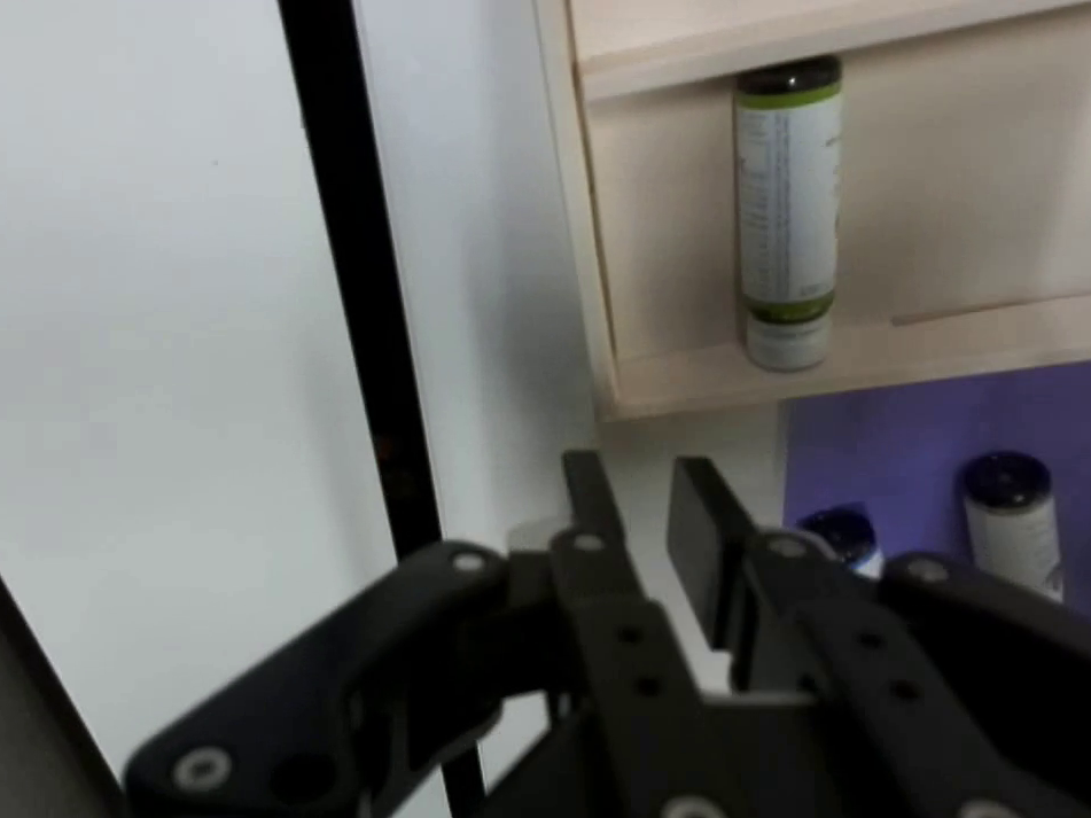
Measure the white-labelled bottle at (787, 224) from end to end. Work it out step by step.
Physical size ≈ 8.2 cm
Edges: (787, 62), (787, 372)
Apparent size = 372 - 62 = 310 px
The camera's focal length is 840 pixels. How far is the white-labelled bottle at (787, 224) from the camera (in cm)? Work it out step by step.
Distance from the camera = focal length × physical size / apparent size = 840 × 8.2 / 310 = 22.2 cm
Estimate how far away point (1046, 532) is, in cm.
25.8
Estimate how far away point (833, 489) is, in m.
0.277
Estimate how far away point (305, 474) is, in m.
0.290
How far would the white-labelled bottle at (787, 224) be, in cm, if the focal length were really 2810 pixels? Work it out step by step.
Distance from the camera = focal length × physical size / apparent size = 2810 × 8.2 / 310 = 74.3 cm
